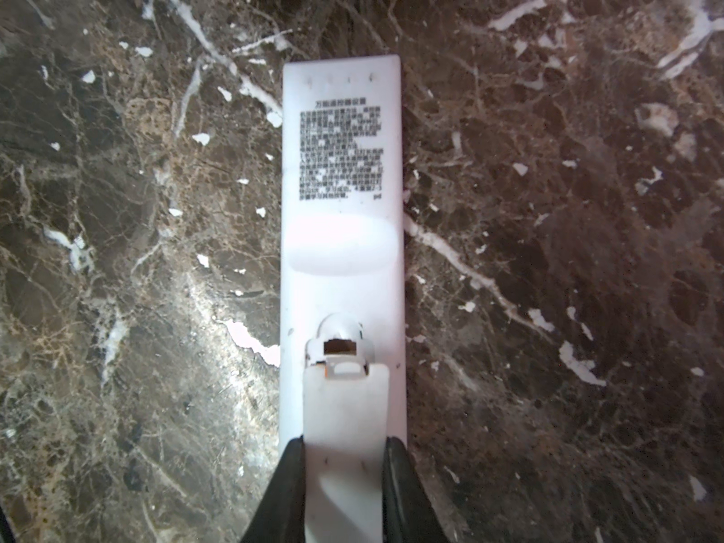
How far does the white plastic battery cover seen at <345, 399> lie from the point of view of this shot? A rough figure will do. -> I'd estimate 85 millimeters.
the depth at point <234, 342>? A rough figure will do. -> Roughly 131 millimeters.
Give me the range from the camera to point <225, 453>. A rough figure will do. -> Estimated at 126 millimeters.
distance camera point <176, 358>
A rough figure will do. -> The camera is 131 millimeters from point <176, 358>.
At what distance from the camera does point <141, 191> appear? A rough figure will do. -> It's about 140 millimeters away.
